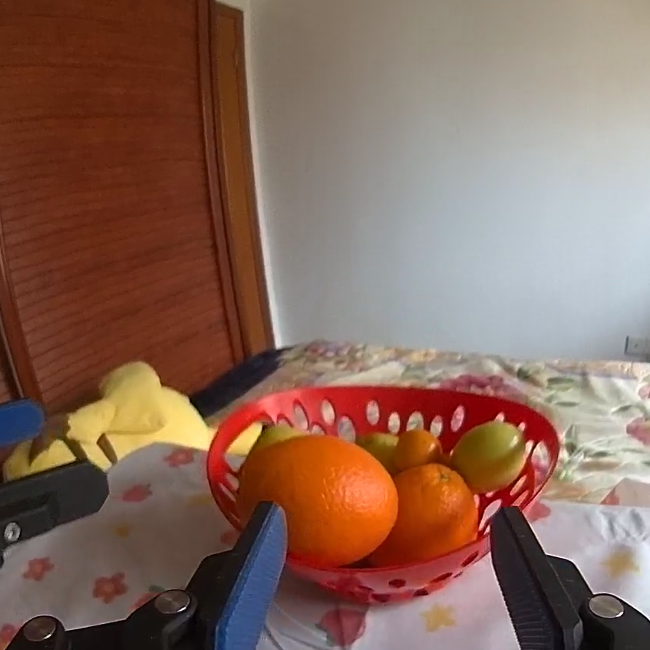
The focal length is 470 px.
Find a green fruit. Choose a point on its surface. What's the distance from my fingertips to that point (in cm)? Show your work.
Where the fingertips would meet: pixel (391, 518), depth ≈ 12.9 cm
Green fruit: pixel (489, 453), depth ≈ 31.9 cm
Ahead = object depth − fingertip depth = 31.9 − 12.9 = 19.0 cm
Right of the fingertips ≈ 6.9 cm
Down from the fingertips ≈ 0.9 cm
Total distance = √(ahead² + right² + down²) = √(19.0² + 6.9² + 0.9²) = 20.2 cm
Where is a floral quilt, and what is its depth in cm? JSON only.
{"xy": [592, 387], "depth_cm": 116.9}
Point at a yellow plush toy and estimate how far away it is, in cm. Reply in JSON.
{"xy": [131, 410], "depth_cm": 70.7}
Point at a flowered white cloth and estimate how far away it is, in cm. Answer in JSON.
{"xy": [630, 572], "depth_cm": 30.2}
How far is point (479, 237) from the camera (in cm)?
196.5
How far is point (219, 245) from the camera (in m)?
1.244
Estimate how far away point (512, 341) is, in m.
2.114
